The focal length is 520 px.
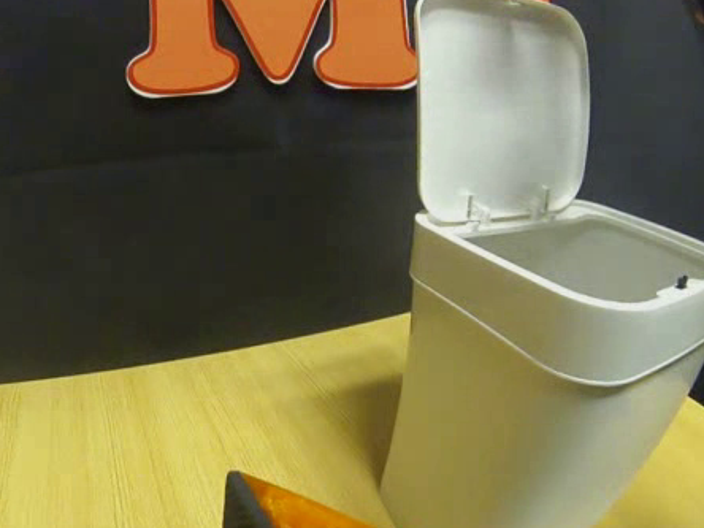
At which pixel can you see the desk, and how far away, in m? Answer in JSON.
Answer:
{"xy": [99, 479], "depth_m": 0.409}

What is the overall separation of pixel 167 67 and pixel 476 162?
293mm

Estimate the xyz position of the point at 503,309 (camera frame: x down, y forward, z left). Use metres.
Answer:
(0.028, 0.285, -0.090)

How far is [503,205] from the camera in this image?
0.418 m

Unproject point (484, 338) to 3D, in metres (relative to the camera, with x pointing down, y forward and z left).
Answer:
(0.048, 0.305, -0.085)

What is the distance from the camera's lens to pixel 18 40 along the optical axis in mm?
337

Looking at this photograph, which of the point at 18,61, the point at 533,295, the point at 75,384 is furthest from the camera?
the point at 75,384

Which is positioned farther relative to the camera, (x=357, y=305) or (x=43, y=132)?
(x=357, y=305)

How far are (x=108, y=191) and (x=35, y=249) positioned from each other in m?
0.101

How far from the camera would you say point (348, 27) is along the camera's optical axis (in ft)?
1.671

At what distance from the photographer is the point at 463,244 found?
1.038 ft

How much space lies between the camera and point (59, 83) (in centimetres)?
37.5

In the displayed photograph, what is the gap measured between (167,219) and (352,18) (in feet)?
1.073

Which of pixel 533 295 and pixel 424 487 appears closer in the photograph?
pixel 533 295

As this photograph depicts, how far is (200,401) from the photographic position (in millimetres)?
534

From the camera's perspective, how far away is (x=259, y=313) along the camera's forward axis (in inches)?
23.50

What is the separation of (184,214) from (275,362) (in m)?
0.239

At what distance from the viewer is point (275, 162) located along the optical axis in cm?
53.1
